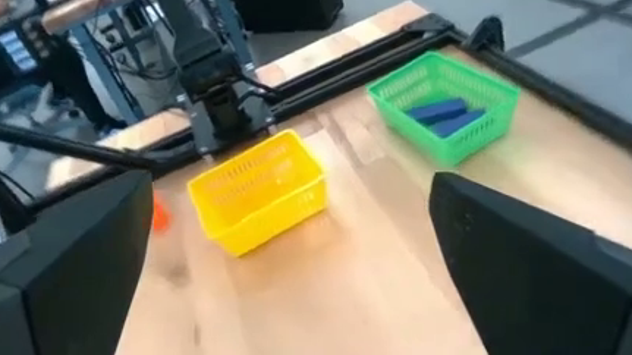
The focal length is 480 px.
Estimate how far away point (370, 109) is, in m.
0.685
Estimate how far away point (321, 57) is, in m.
0.833
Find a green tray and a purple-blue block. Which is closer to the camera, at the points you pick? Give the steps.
Green tray: pixel (480, 132), depth ≈ 53.3 cm
Purple-blue block: pixel (439, 115), depth ≈ 59.2 cm
Compare the depths: 53.3 < 59.2
Closer to the camera: green tray
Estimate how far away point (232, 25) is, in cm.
218.5
